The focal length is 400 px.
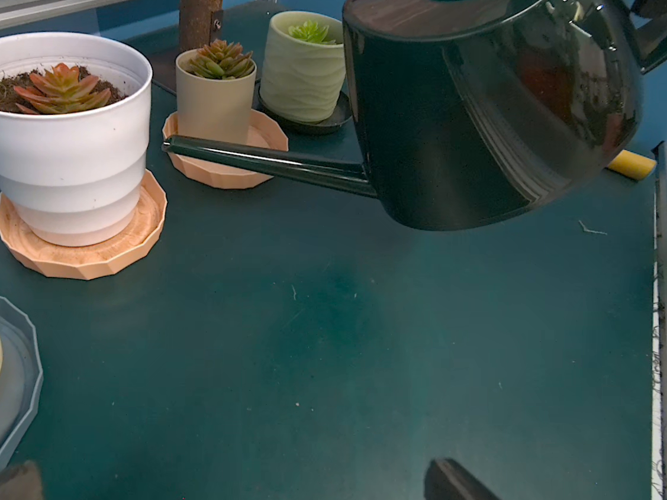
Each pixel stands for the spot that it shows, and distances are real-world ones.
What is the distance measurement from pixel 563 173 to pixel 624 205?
0.386 m

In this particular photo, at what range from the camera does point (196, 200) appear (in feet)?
1.178

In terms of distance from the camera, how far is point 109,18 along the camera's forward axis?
490 millimetres

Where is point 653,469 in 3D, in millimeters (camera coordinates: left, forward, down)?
(-205, 330, 135)

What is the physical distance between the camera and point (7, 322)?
0.219m

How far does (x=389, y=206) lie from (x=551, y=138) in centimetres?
9.4

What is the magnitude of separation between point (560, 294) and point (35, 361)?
0.431 m

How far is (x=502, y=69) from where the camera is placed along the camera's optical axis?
0.675 feet

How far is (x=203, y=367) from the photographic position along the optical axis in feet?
0.854

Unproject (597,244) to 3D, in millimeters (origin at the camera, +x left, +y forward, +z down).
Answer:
(-261, 492, -7)

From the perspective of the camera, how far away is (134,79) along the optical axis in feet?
0.884

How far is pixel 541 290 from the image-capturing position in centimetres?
41.8

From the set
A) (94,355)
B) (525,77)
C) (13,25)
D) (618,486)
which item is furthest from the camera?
(13,25)

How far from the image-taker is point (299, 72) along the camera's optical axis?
453 mm

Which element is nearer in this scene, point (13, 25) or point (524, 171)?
point (524, 171)

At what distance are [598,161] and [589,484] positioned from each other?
0.193 m

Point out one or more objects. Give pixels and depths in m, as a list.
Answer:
- spout [263, 158]: 0.288 m
- watering can [490, 103]: 0.215 m
- succulent [61, 91]: 0.235 m
- peach saucer [80, 251]: 0.272 m
- white pot [55, 145]: 0.204 m
- pale green pot [300, 73]: 0.453 m

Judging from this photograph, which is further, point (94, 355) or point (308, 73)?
point (308, 73)
